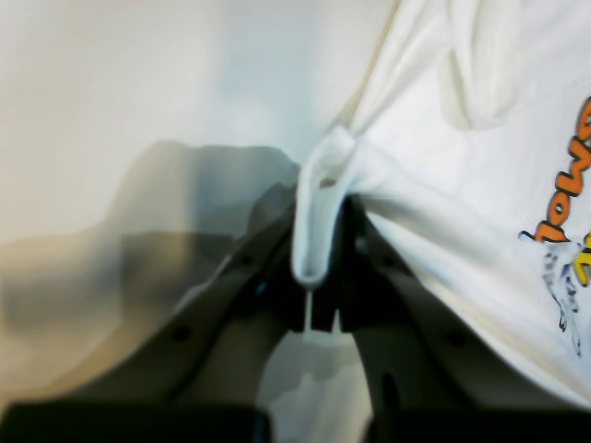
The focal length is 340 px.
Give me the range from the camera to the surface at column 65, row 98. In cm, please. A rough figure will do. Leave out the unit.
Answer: 10
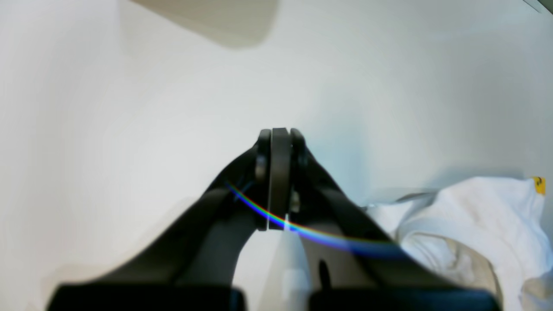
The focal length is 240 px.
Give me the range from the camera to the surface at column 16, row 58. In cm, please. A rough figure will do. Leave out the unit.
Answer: 22
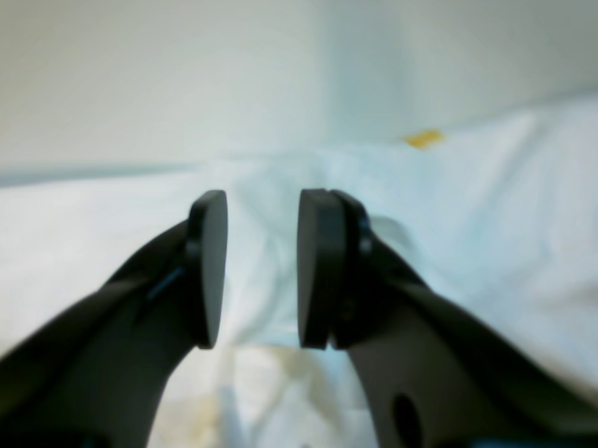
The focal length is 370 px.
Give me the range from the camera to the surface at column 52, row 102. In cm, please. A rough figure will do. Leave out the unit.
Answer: 17
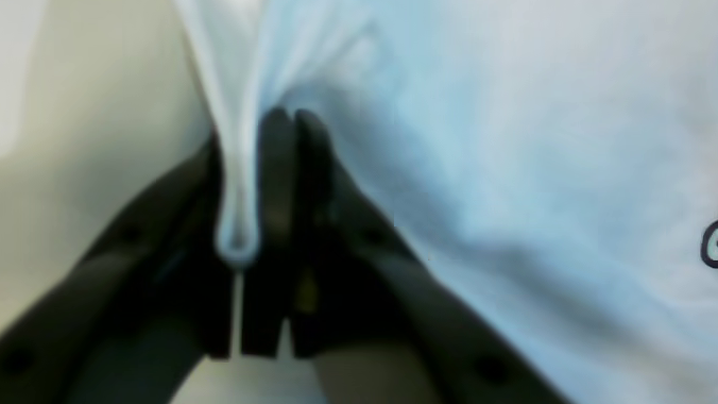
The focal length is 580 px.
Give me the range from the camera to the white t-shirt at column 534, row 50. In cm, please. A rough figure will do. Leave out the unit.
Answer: 15
